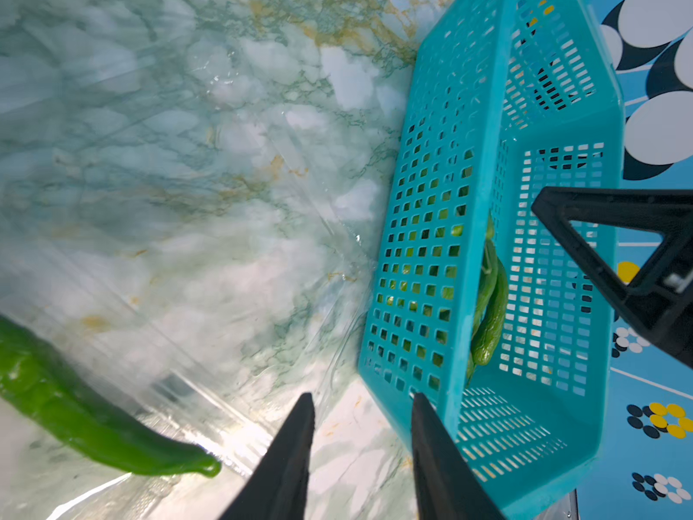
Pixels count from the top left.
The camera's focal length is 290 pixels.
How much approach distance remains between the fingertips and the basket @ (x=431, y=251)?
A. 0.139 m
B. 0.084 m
B
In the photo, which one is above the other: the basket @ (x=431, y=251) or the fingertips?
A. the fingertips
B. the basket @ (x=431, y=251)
B
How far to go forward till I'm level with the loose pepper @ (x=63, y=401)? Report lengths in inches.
0.5 in
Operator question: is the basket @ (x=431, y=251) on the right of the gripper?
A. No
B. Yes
B
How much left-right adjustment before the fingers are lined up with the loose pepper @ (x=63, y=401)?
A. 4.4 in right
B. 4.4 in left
B
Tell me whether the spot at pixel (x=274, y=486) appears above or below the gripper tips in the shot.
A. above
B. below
B
